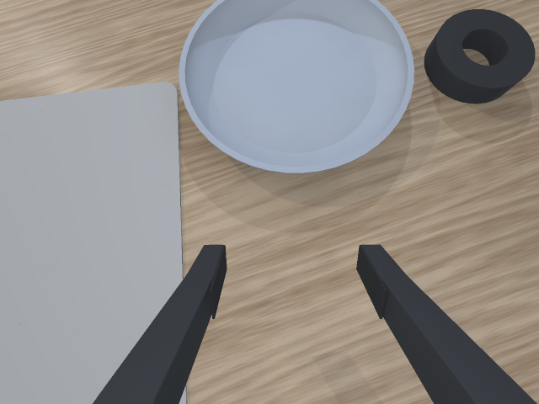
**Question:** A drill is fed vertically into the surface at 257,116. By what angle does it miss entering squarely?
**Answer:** 0°

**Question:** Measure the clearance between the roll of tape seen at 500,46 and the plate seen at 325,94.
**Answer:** 19mm

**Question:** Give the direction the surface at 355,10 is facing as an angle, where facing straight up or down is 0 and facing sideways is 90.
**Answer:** 40°

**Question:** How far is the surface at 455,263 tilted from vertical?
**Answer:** 90°

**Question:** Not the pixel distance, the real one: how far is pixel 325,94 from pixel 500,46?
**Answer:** 133mm

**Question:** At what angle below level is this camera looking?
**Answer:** 75°

